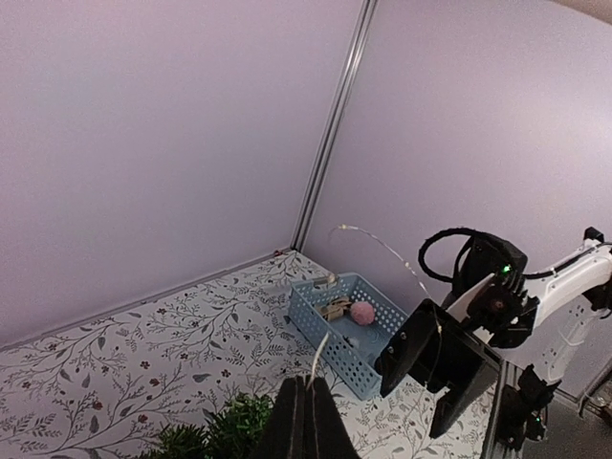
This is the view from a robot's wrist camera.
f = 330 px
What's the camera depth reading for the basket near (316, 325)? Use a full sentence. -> The distance between the camera and the basket near (316, 325) comes out to 63.4 cm.
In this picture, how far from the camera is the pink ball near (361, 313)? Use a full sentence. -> The photo places the pink ball near (361, 313) at a depth of 73.9 cm.
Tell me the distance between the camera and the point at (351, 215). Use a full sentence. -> The point at (351, 215) lies at roughly 95.1 cm from the camera.
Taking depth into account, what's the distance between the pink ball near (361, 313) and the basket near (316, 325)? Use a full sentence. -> The basket near (316, 325) lies at a distance from the pink ball near (361, 313) of about 15.3 cm.
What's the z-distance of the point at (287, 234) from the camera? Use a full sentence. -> From the lens, the point at (287, 234) is about 101.2 cm away.
